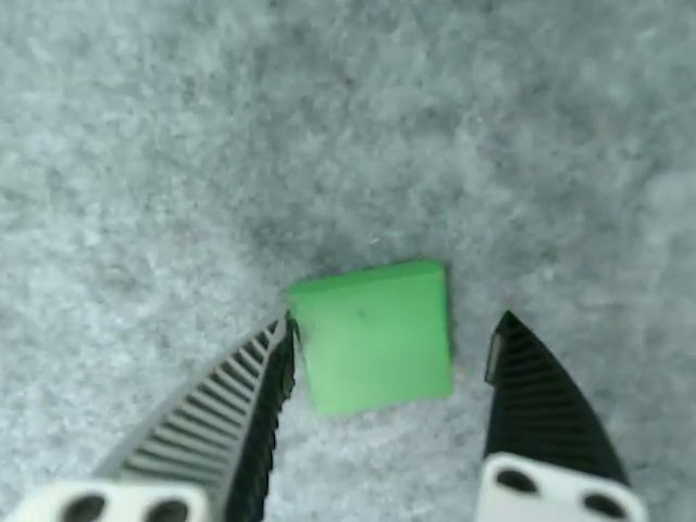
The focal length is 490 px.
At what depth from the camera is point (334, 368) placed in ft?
0.416

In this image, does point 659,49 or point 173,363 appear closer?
point 659,49

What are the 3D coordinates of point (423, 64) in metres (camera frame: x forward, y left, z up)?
(0.105, -0.018, 0.040)

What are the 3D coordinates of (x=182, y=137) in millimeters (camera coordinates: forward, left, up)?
(109, 34, 26)

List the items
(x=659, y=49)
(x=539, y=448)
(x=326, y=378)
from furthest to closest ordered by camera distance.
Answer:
(x=326, y=378)
(x=659, y=49)
(x=539, y=448)

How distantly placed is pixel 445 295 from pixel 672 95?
0.212 feet

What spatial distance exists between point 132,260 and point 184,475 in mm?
61

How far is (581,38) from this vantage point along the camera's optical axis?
0.102 m

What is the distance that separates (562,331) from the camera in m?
0.136

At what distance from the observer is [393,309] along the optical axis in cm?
11.8

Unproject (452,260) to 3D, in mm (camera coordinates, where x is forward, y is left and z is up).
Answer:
(126, -30, -1)

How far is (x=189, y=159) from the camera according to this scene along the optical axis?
11.1 centimetres

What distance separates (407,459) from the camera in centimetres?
15.6

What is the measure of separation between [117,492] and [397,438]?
0.319 feet

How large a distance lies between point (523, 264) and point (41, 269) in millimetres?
120

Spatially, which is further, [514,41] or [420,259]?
[420,259]

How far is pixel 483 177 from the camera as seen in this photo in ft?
0.380

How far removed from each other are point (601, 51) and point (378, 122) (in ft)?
0.156

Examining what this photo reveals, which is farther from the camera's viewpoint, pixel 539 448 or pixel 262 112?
pixel 262 112

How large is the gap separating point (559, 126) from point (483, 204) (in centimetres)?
2.3

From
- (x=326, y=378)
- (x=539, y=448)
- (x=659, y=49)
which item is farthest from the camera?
(x=326, y=378)

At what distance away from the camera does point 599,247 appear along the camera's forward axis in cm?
12.3

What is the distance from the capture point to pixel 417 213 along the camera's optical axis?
12.0 centimetres
